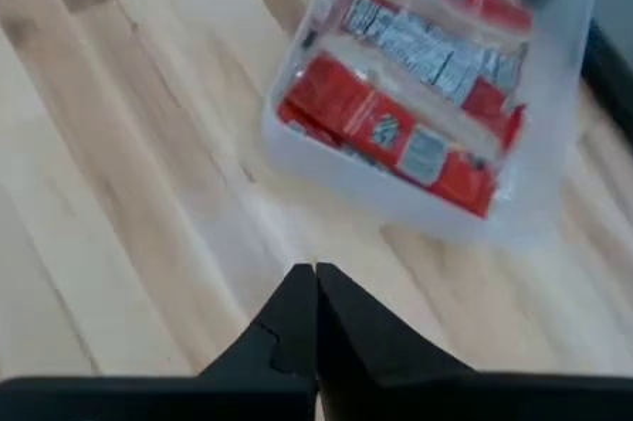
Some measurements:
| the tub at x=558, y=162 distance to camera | 370 millimeters |
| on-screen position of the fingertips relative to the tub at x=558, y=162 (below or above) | below |
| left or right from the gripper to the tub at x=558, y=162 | right |
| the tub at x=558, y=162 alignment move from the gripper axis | right 225 millimeters; down 41 millimeters |
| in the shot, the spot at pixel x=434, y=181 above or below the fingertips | above |
